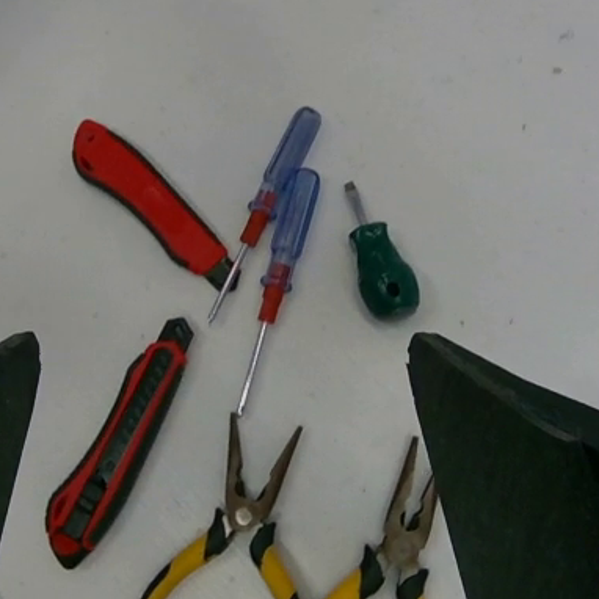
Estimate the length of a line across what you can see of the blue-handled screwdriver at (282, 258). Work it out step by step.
Physical size ≈ 16.1 cm
Edges: (241, 415), (306, 169)
Apparent size = √((306 - 241)² + (415 - 169)²) = 254 px
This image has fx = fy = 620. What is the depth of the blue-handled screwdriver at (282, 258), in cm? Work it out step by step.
Depth = focal length × physical size / apparent size = 620 × 16.1 / 254 = 39.3 cm
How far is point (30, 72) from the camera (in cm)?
48.0
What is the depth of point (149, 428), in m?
0.373
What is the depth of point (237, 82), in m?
0.446
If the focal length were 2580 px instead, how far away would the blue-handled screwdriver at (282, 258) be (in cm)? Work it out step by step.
Depth = focal length × physical size / apparent size = 2580 × 16.1 / 254 = 163.5 cm
